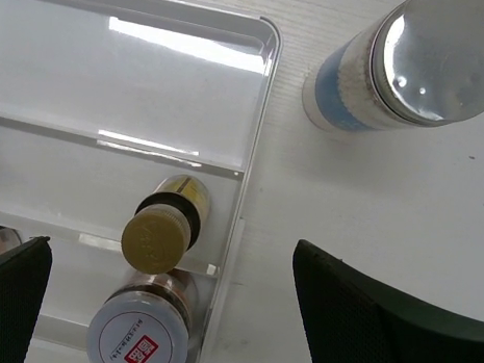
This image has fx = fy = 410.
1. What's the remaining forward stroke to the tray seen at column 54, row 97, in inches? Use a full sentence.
The remaining forward travel before the fingers are even with the tray is 7.4 in.
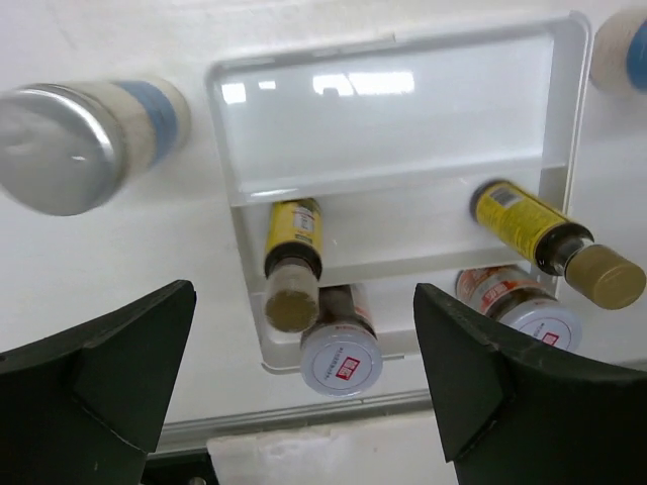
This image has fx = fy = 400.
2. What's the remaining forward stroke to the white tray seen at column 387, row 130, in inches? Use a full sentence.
The remaining forward travel before the fingers are even with the white tray is 7.7 in.
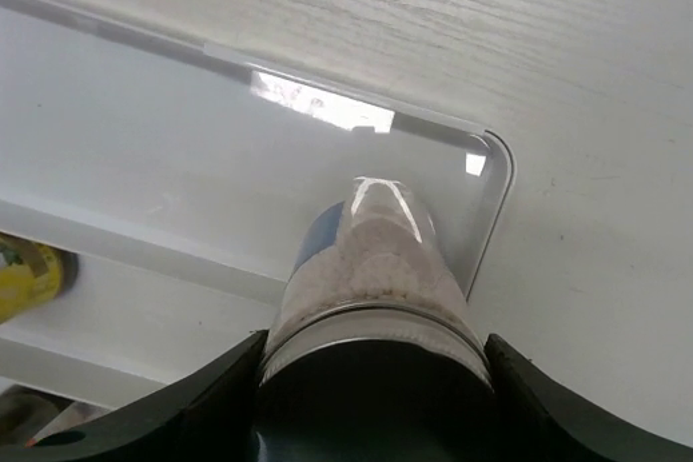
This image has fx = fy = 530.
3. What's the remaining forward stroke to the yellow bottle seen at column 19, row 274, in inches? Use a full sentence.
The remaining forward travel before the fingers are even with the yellow bottle seen at column 19, row 274 is 2.7 in.
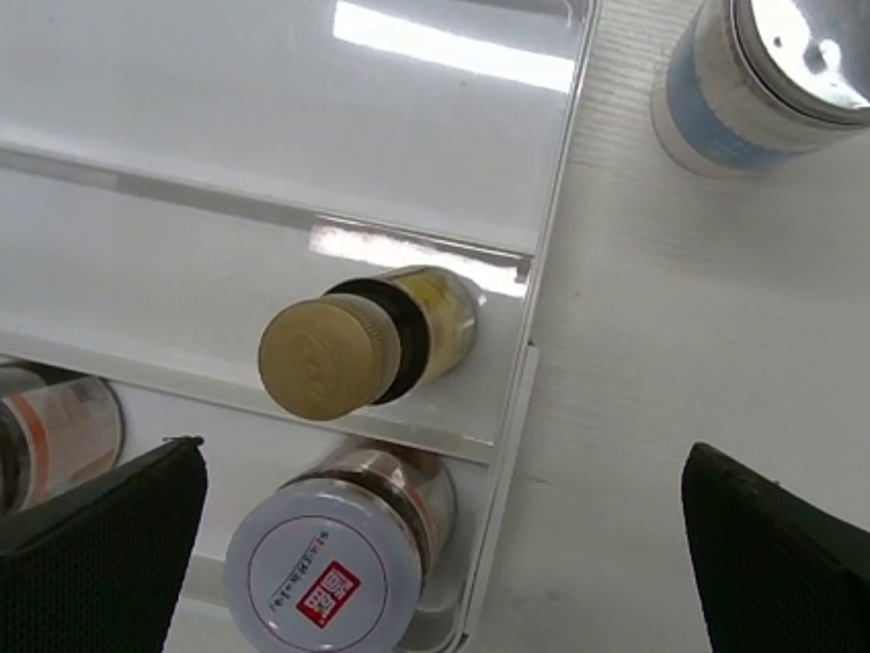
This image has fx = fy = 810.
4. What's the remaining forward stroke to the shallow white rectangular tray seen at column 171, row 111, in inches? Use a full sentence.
The remaining forward travel before the fingers are even with the shallow white rectangular tray is 8.3 in.
